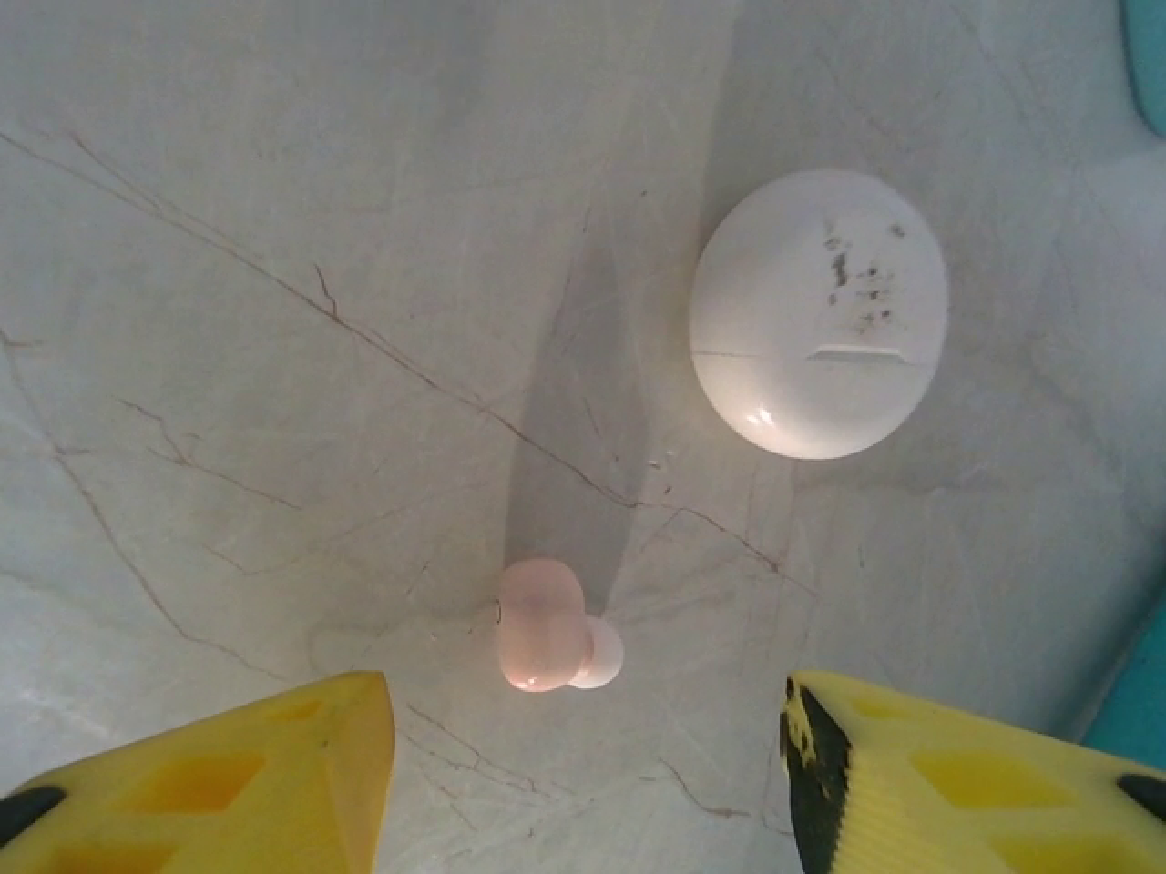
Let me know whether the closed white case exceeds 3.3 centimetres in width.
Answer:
yes
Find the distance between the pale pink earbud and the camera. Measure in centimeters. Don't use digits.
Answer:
eleven centimetres
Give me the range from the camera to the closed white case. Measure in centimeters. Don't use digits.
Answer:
eleven centimetres
